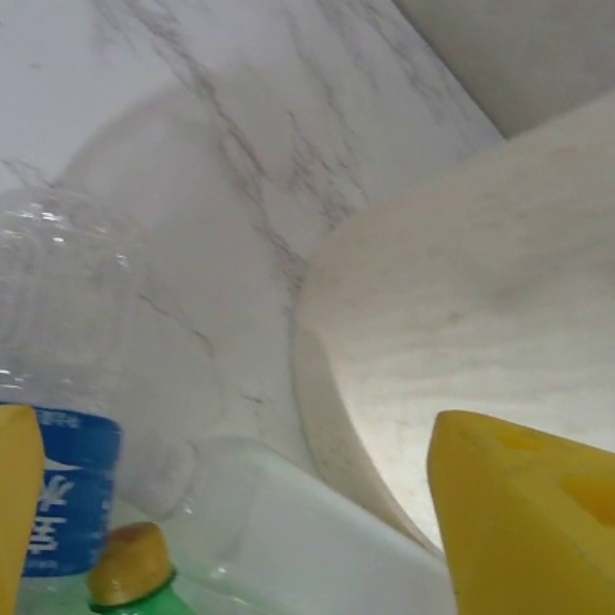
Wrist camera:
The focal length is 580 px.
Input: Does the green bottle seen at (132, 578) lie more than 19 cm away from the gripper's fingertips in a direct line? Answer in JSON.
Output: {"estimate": false}
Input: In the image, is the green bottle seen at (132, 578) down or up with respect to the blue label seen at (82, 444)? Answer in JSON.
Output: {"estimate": "down"}
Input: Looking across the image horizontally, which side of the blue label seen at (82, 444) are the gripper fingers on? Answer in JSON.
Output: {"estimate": "right"}
